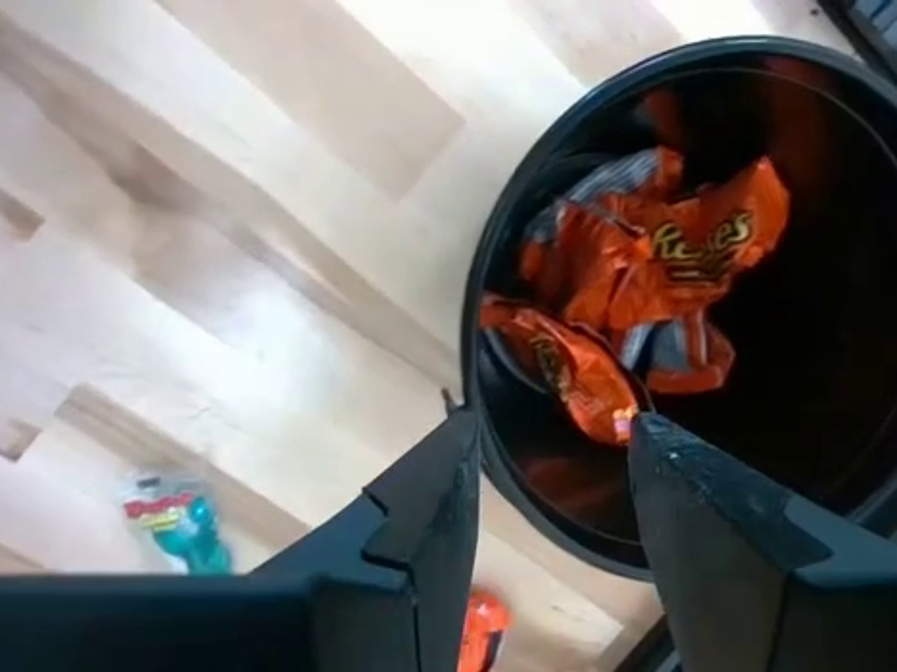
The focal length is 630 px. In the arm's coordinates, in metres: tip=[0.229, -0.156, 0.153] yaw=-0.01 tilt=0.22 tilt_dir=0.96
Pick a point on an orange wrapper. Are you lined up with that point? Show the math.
Orange wrapper: at (559, 352)
Where the gripper would land: (495, 331)
Gap right in the picture ≈ 0.022 m
Gap up in the picture ≈ -0.008 m
Picture right, in the arm's axes = (cos(yaw), sin(yaw)) = (cos(-0.01), sin(-0.01)) = (1.000, -0.010)
Picture up, in the arm's axes = (-sin(yaw), cos(yaw)) = (0.010, 1.000)
Move = gap right × picture right + gap up × picture up = 0.022 × (1.000, -0.010) + (-0.008) × (0.010, 1.000) = (0.022, -0.008) m
Goal = tip + move = (0.229, -0.156) + (0.022, -0.008) = (0.251, -0.164) m
Distance to move = √(0.022² + (-0.008)²) = 0.023 m
Lined up (within 0.02 m)? 0.023 ≥ 0.02, so no
